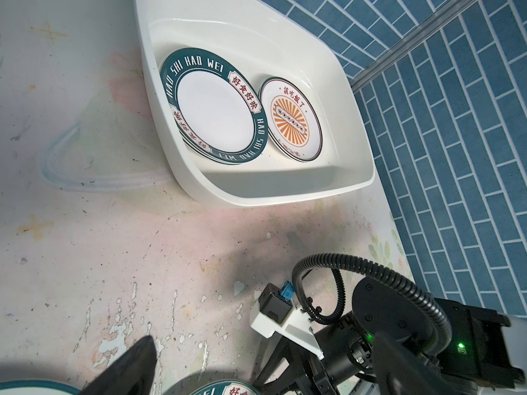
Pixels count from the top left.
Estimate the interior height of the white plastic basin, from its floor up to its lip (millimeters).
approx. 87 millimeters
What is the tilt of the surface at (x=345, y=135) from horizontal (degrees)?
approx. 81°
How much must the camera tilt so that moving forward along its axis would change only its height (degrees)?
approx. 42°
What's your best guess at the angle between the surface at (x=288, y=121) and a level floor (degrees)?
approx. 6°
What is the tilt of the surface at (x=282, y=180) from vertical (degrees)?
approx. 88°
